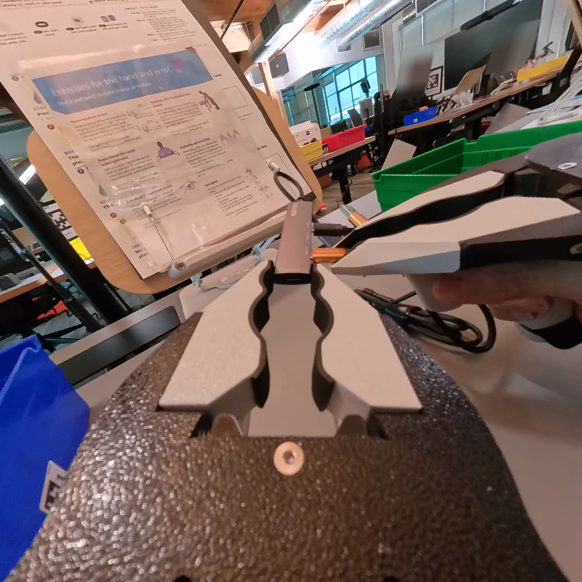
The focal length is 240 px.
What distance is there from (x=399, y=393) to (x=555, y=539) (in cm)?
13.6

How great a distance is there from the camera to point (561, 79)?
309.8cm

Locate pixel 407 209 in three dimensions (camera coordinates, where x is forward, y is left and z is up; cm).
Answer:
(14.2, -6.8, 4.8)

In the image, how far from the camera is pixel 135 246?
0.974ft

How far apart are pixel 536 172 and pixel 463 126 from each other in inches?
176.19

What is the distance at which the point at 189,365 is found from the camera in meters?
0.074

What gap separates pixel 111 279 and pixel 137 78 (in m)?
0.278

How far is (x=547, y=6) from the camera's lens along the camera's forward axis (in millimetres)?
4062

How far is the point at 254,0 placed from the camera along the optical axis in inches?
176.50

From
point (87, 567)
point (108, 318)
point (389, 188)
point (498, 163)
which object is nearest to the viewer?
point (87, 567)

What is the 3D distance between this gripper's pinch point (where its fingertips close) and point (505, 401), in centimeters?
17.3

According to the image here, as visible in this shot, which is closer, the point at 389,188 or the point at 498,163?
the point at 498,163

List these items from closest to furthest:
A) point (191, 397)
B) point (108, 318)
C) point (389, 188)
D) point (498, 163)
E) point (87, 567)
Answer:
point (87, 567)
point (191, 397)
point (498, 163)
point (389, 188)
point (108, 318)

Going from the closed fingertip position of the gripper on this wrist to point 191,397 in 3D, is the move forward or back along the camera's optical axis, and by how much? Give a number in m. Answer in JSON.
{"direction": "back", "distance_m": 0.087}

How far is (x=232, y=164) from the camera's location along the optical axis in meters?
0.362

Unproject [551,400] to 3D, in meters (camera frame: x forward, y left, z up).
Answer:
(0.160, -0.171, -0.072)

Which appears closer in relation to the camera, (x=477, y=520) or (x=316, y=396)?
(x=477, y=520)

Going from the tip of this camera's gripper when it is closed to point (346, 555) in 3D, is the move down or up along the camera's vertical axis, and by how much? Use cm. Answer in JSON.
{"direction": "down", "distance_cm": 5.6}

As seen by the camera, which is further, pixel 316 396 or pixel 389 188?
pixel 389 188

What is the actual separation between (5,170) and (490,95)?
4509mm

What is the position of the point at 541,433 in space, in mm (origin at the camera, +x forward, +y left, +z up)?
(148, -151, -86)

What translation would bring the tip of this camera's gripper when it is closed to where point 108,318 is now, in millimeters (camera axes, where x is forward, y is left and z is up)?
(514, 498, -90)

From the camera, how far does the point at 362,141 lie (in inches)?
77.54

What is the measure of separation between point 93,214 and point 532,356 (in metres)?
0.454

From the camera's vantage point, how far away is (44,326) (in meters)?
2.648

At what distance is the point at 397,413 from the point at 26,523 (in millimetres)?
221

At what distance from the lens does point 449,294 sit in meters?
0.128
